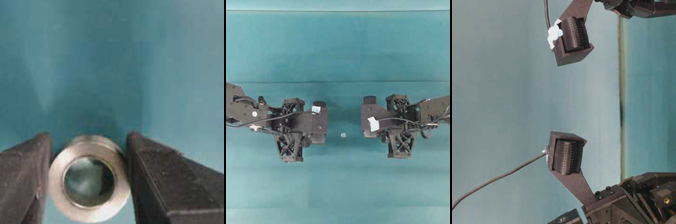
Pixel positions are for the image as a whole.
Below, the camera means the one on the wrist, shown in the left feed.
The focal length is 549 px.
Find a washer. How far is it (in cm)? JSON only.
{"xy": [88, 180], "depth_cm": 15.8}
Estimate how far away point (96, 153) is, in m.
0.153
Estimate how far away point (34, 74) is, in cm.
15.9
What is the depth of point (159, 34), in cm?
15.7
